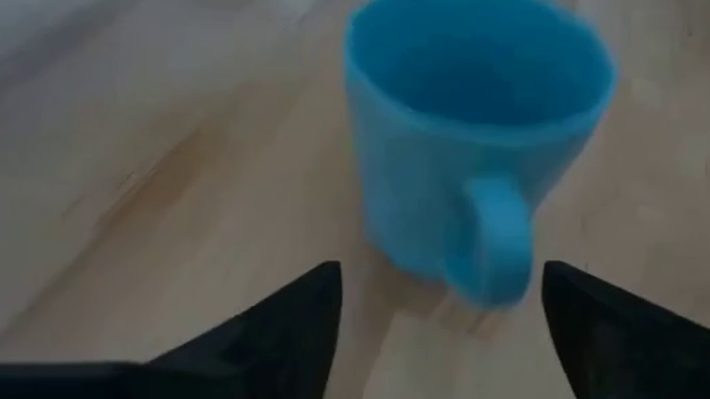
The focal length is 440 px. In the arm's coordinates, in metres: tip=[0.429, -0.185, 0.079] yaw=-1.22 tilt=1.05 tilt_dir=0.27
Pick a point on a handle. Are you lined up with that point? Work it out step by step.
Handle: at (489, 266)
Where the gripper would land if lowered vertically: (407, 387)
Error right in the image ≈ 0.013 m
Error up in the image ≈ 0.008 m
Image right, in the arm's axes = (cos(yaw), sin(yaw)) = (cos(-1.22), sin(-1.22)) = (0.344, -0.939)
Image up, in the arm's axes = (-sin(yaw), cos(yaw)) = (0.939, 0.344)
Move = error right · image right + error up · image up = 0.013 · (0.344, -0.939) + 0.008 · (0.939, 0.344) = (0.012, -0.009) m
New position = tip + move = (0.429, -0.185) + (0.012, -0.009) = (0.441, -0.194) m
Distance to move = √(0.012² + (-0.009)²) = 0.015 m
Lined up (within 0.02 m)? 0.015 < 0.02, so yes
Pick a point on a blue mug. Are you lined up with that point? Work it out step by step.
Blue mug: at (482, 74)
Where the gripper would land if lowered vertically: (407, 387)
Error right in the image ≈ 0.023 m
Error up in the image ≈ 0.106 m
Image right, in the arm's axes = (cos(yaw), sin(yaw)) = (cos(-1.22), sin(-1.22)) = (0.344, -0.939)
Image up, in the arm's axes = (-sin(yaw), cos(yaw)) = (0.939, 0.344)
Move = error right · image right + error up · image up = 0.023 · (0.344, -0.939) + 0.106 · (0.939, 0.344) = (0.107, 0.015) m
New position = tip + move = (0.429, -0.185) + (0.107, 0.015) = (0.536, -0.170) m
Distance to move = √(0.107² + 0.015²) = 0.108 m
Lined up (within 0.02 m)? 0.108 ≥ 0.02, so no
